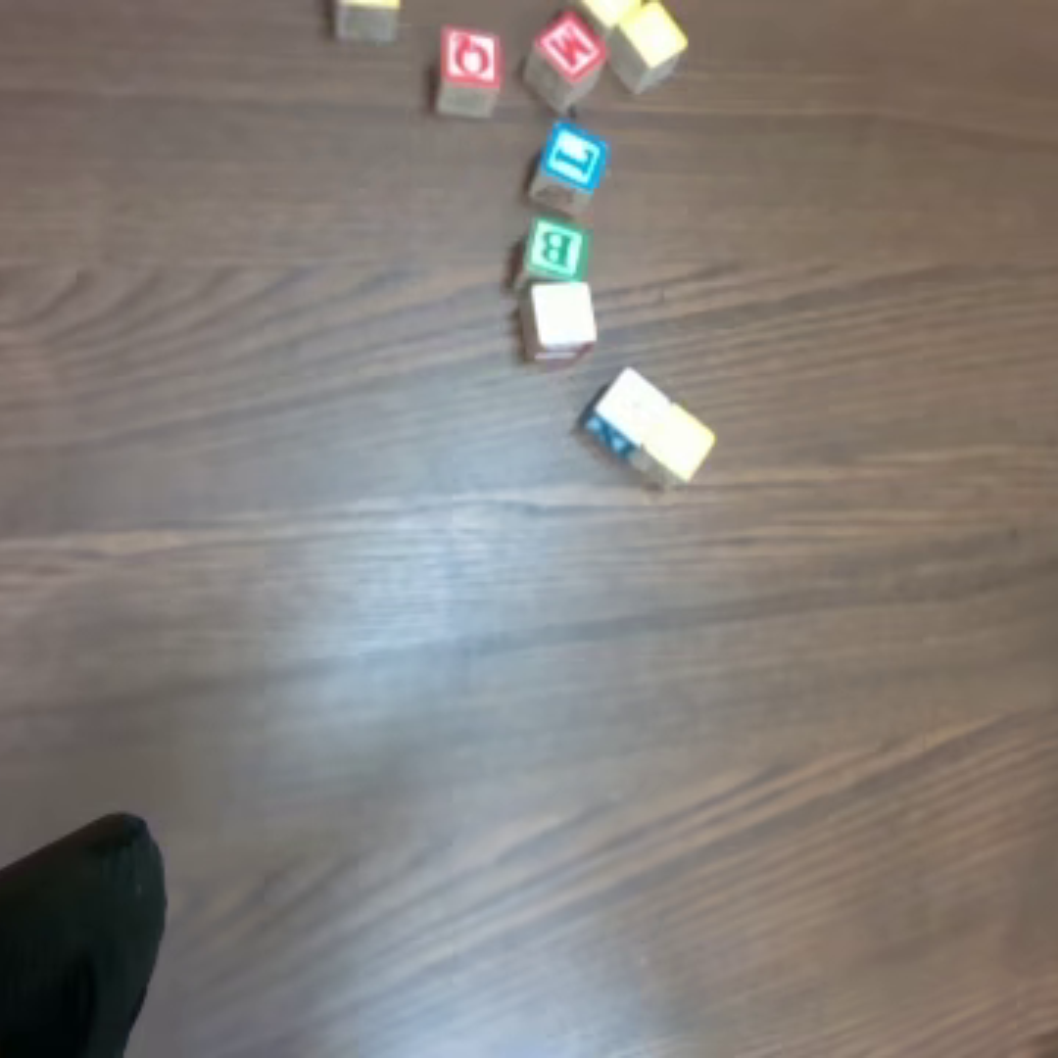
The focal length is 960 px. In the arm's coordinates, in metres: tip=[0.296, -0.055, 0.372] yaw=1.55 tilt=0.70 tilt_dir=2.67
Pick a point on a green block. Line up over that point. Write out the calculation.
Green block: at (559, 239)
Spot straight below the gripper: (357, 723)
Error right in the picture ≈ 0.081 m
Error up in the picture ≈ 0.242 m
Picture right, in the arm's axes = (cos(yaw), sin(yaw)) = (cos(1.55), sin(1.55)) = (0.021, 1.000)
Picture up, in the arm's axes = (-sin(yaw), cos(yaw)) = (-1.000, 0.021)
Move = error right × picture right + error up × picture up = 0.081 × (0.021, 1.000) + 0.242 × (-1.000, 0.021) = (-0.240, 0.086) m
New position = tip + move = (0.296, -0.055) + (-0.240, 0.086) = (0.056, 0.031) m
Length of the move = √((-0.240)² + 0.086²) = 0.255 m
Lined up to begin with (within 0.02 m)? 0.255 ≥ 0.02, so no
